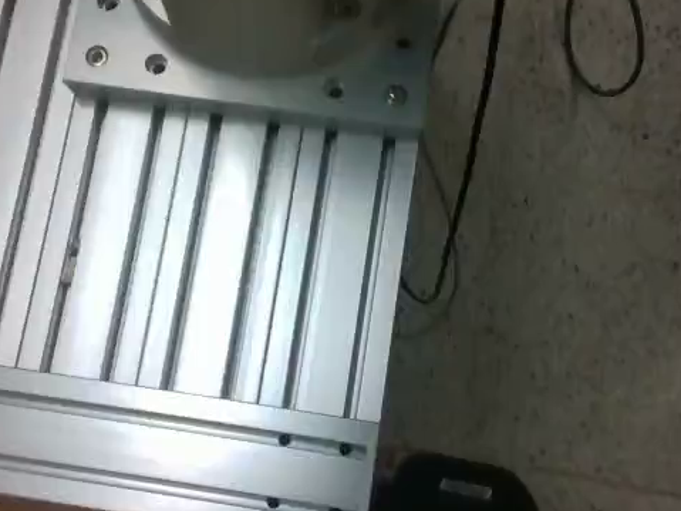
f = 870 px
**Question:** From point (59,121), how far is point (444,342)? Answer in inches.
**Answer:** 31.7

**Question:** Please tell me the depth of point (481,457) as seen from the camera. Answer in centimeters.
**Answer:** 114.0

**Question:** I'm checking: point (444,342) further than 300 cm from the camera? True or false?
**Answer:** False.

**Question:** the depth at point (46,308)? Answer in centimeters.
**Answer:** 42.3

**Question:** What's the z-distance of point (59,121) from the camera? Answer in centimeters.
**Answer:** 44.3

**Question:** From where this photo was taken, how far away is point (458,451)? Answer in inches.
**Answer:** 44.9

